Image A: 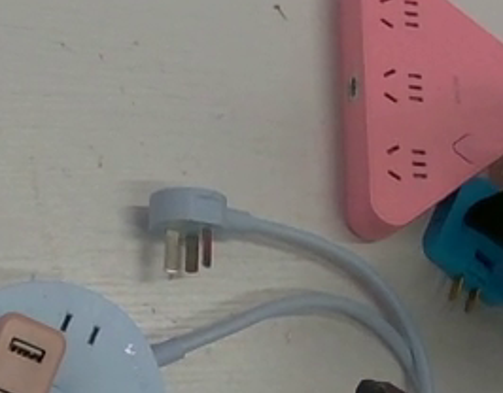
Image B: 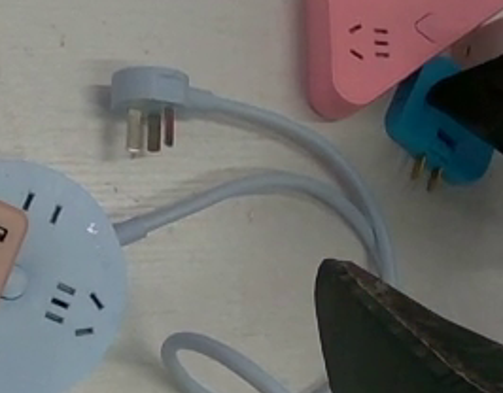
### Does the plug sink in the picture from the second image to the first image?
Yes.

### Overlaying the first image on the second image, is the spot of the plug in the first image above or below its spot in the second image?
Below.

